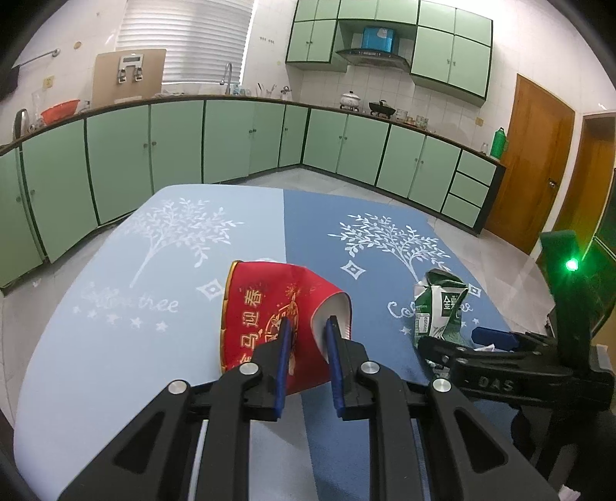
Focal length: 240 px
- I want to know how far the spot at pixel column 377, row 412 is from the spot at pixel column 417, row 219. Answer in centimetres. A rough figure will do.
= 49
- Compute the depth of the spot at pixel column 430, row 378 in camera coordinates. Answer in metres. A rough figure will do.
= 0.17
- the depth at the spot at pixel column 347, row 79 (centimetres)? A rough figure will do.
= 223
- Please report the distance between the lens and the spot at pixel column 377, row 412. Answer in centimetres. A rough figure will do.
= 6
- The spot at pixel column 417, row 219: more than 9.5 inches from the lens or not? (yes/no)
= Yes.
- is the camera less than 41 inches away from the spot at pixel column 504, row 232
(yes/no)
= No.
